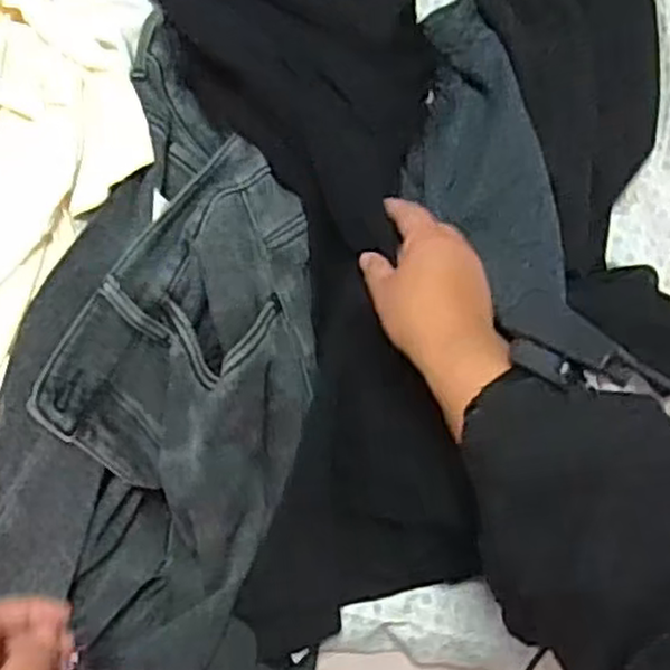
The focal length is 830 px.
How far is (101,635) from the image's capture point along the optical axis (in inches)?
23.81

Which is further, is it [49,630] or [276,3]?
[276,3]

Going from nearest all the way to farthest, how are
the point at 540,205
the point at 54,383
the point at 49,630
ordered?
the point at 49,630 < the point at 54,383 < the point at 540,205

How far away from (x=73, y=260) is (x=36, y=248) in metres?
0.037

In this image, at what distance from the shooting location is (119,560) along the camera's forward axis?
617mm

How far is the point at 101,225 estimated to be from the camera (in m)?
0.600

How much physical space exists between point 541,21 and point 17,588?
0.577 m

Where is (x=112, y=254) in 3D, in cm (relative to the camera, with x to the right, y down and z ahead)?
(-16.2, -5.9, 59.3)

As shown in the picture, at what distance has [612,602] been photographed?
0.350 m

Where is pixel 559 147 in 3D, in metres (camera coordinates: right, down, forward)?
(0.173, -0.145, 0.636)

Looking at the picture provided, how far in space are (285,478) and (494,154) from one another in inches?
11.47

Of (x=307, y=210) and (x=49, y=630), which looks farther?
(x=307, y=210)

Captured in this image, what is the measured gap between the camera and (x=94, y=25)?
0.611 meters

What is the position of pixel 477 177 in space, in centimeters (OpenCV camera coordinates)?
(10.8, -12.1, 62.9)

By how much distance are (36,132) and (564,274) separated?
418 mm

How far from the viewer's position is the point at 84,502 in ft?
1.915

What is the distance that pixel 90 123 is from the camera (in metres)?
0.611

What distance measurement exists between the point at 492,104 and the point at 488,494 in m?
0.327

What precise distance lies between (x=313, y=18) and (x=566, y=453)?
0.411 metres

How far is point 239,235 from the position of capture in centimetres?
60.2

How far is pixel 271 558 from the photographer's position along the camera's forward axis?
24.51 inches

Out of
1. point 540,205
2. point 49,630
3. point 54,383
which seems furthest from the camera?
point 540,205

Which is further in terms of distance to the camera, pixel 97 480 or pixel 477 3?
pixel 477 3
